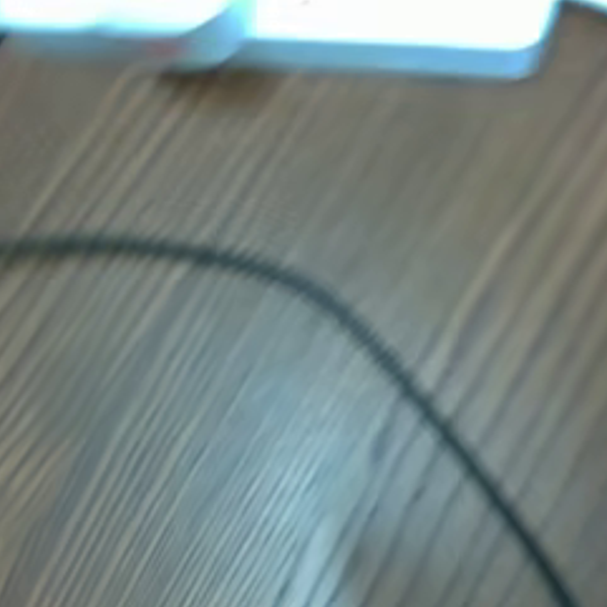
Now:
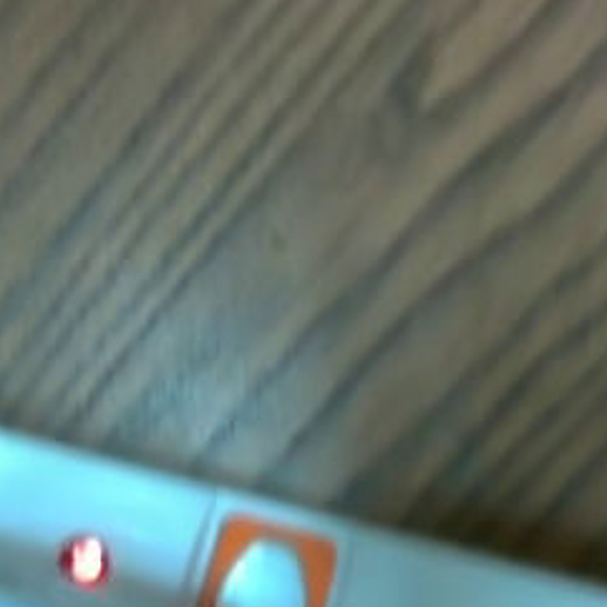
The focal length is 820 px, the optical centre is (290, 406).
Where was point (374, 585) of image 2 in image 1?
out of view
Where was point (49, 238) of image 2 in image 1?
out of view
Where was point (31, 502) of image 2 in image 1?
out of view
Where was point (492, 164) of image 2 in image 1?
out of view
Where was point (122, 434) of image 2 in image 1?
out of view
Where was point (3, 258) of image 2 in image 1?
out of view
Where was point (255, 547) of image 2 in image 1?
out of view
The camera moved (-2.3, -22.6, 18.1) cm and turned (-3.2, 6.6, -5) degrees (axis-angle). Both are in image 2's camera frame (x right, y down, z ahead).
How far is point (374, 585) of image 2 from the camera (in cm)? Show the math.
Match in image 1: out of view, so can't triangulate
Depth ≈ 10.3 cm
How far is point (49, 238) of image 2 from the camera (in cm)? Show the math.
Match in image 1: out of view, so can't triangulate
Depth ≈ 13.3 cm
